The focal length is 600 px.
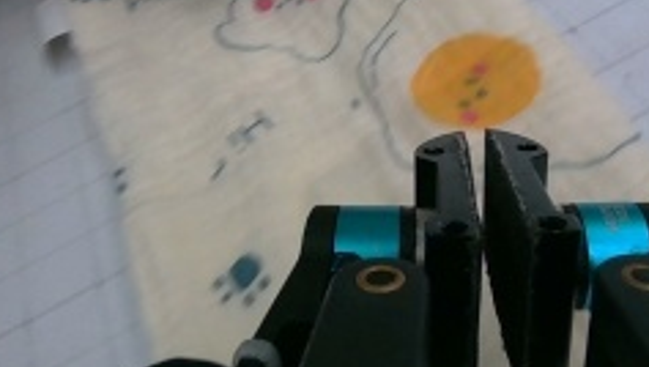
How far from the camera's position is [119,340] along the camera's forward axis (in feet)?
0.583

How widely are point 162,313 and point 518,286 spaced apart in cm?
12.2

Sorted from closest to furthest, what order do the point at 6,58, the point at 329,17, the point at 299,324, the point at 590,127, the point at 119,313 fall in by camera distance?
the point at 299,324 → the point at 590,127 → the point at 119,313 → the point at 329,17 → the point at 6,58

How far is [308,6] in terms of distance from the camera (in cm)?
22.4

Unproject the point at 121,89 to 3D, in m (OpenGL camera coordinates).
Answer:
(-0.074, 0.035, -0.233)

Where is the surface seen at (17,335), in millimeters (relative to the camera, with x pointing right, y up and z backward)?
(-88, -44, -191)

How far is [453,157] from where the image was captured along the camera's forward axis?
0.319ft

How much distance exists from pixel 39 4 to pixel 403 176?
199 millimetres

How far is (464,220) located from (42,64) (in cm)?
22.7

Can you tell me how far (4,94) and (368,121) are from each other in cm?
15.5

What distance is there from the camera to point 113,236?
19.8 cm

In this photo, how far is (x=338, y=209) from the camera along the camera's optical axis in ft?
0.294

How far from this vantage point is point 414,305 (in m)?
0.064

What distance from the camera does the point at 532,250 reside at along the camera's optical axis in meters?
0.075

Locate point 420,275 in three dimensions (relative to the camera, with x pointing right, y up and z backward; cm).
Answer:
(1.1, -1.1, -7.0)

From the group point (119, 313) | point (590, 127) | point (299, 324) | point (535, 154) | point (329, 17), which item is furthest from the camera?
point (329, 17)

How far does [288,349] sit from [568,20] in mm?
155

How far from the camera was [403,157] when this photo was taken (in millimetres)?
176

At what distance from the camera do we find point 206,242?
7.27 inches

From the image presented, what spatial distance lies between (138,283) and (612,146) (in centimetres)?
14.2

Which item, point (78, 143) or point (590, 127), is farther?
point (78, 143)

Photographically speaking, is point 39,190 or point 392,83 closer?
point 392,83

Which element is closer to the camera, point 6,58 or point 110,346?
point 110,346
